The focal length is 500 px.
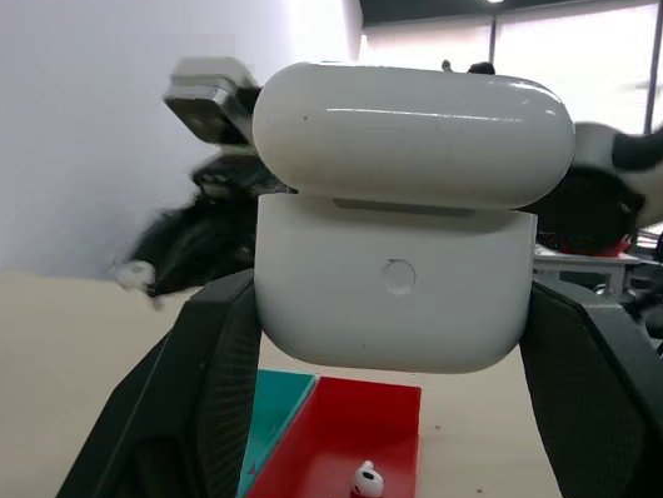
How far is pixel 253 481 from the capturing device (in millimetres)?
245

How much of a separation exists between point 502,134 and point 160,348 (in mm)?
59

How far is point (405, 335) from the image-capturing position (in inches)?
3.44

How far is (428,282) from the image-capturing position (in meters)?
0.086

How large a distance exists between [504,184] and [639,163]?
10.59 inches

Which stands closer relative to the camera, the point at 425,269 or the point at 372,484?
the point at 425,269

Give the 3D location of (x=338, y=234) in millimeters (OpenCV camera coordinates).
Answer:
(1, -2, 87)

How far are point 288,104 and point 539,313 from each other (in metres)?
0.056

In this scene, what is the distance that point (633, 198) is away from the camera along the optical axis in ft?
0.967

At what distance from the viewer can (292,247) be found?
0.088 meters

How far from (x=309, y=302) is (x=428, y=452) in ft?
0.932

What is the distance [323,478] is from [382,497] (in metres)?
0.039

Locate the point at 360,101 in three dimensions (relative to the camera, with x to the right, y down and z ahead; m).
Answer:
(0.004, -0.022, 0.074)

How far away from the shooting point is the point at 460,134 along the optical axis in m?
0.073

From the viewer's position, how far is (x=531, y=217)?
85mm

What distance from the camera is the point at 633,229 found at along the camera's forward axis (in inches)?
12.13

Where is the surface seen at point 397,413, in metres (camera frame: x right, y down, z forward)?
(0.048, 0.121, 0.357)

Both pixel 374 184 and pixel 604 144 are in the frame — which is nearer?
pixel 374 184

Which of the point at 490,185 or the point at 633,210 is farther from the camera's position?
the point at 633,210

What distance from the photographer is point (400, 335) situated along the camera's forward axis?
88 millimetres
